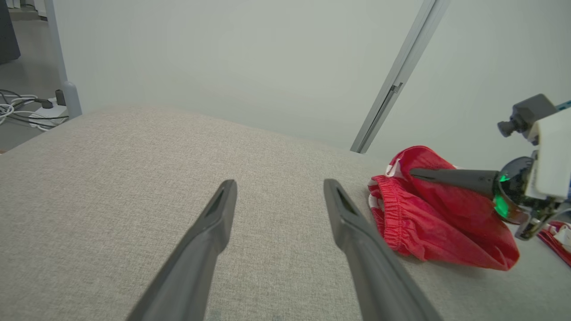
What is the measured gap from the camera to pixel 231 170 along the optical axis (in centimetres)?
30.6

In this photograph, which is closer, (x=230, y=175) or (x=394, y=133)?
(x=230, y=175)

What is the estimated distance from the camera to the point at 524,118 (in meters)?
0.205

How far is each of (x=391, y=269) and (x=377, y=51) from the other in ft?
2.318

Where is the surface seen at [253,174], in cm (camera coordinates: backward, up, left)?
(-31.0, -2.6, 4.4)

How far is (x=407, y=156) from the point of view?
27.0 centimetres

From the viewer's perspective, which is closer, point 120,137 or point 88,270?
point 88,270

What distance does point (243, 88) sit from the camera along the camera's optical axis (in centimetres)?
68.3

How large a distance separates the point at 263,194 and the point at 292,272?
102 millimetres

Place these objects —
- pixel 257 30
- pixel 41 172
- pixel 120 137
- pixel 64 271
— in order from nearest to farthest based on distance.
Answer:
pixel 64 271 → pixel 41 172 → pixel 120 137 → pixel 257 30

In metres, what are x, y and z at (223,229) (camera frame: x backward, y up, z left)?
(-0.083, -0.028, 0.023)

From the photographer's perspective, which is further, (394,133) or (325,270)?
(394,133)

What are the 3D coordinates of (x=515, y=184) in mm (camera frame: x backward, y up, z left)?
(-196, -26, -216)

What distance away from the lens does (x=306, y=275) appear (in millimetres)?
205

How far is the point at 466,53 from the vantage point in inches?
24.88

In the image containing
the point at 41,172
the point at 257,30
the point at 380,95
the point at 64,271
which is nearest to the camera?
the point at 64,271

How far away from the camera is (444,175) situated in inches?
9.49

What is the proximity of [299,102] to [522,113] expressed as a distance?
0.553 m

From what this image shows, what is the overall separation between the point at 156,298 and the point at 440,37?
2.737ft

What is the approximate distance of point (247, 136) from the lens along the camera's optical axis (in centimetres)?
41.5

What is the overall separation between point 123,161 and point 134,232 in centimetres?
11.8

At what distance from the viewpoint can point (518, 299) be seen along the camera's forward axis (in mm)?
243

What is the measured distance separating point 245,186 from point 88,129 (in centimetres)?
25.7
